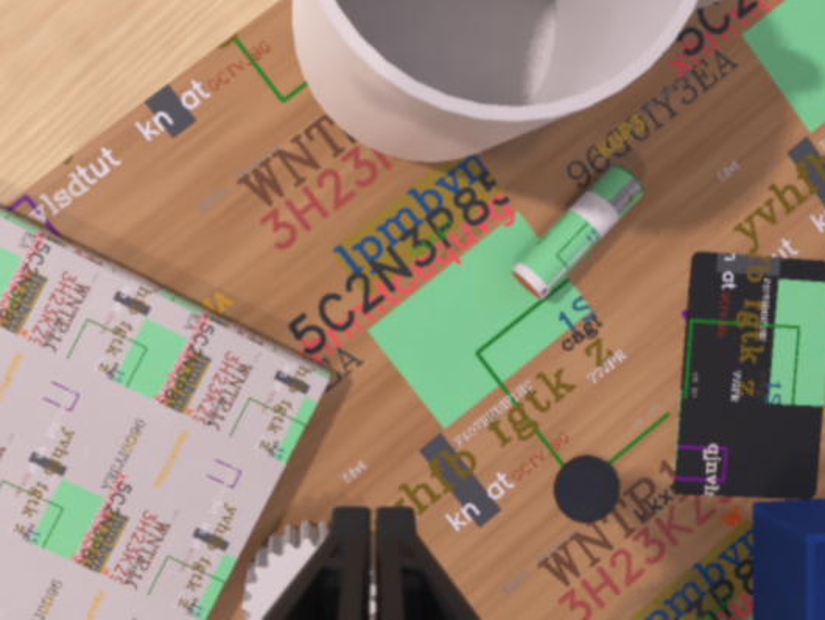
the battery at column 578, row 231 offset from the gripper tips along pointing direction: 119 mm
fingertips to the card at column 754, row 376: 191 mm
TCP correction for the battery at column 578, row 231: 66 mm right and 42 mm up
